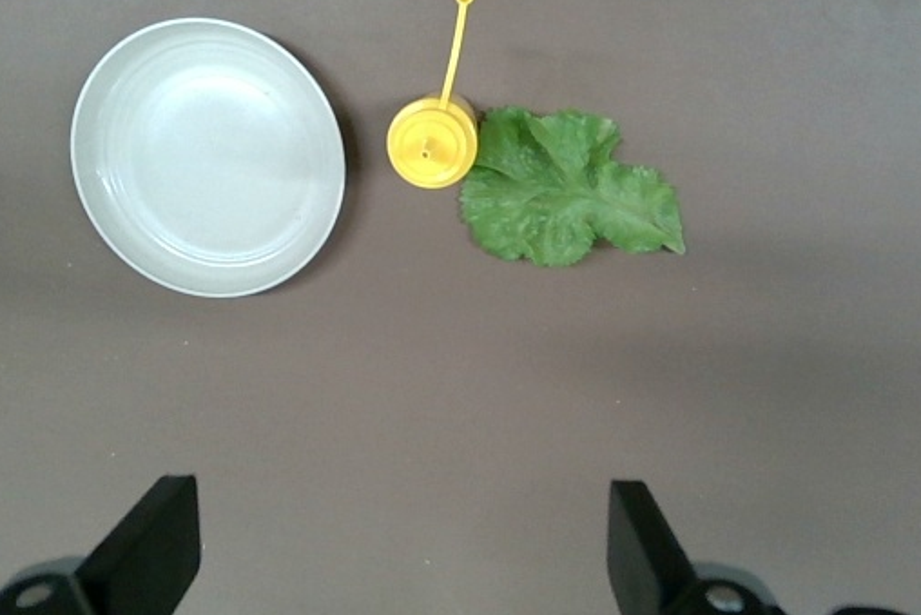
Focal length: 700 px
> To drag the cream-white plate at (x=207, y=142) away from the centre of the photo, which way should it be pulled, left or right?
left
> Were the photo reflected across its horizontal midline, where would the cream-white plate at (x=207, y=142) end up, left or right?
left
